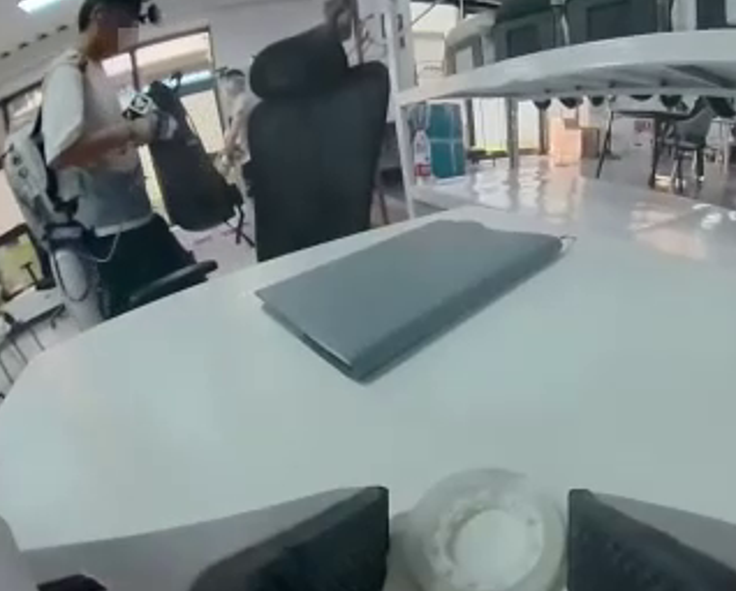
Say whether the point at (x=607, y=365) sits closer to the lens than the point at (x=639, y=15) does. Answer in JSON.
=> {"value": true}
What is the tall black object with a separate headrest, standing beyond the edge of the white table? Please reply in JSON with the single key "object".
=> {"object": "office chair"}
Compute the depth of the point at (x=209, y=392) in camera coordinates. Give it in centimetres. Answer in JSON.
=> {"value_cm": 22.0}
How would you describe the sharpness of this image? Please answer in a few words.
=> Somewhat soft and blurry.
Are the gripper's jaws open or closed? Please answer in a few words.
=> Open, with a visible gap.
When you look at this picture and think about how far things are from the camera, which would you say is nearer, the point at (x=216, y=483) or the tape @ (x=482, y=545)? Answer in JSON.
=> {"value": "tape @ (x=482, y=545)"}
